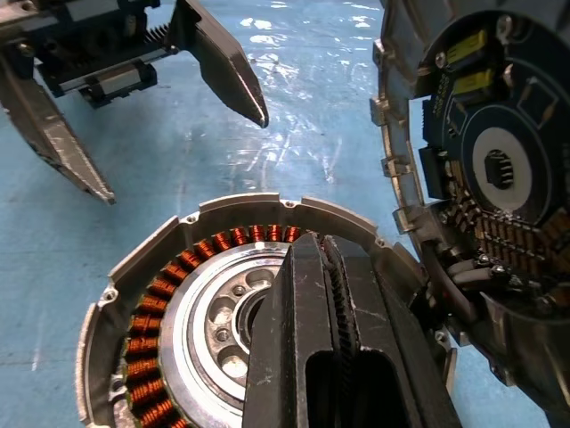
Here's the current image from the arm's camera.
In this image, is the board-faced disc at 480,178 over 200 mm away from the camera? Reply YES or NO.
NO.
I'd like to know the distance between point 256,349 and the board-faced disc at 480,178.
~58 mm.
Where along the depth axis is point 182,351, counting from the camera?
~95 mm.
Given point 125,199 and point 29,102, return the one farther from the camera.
Point 125,199.
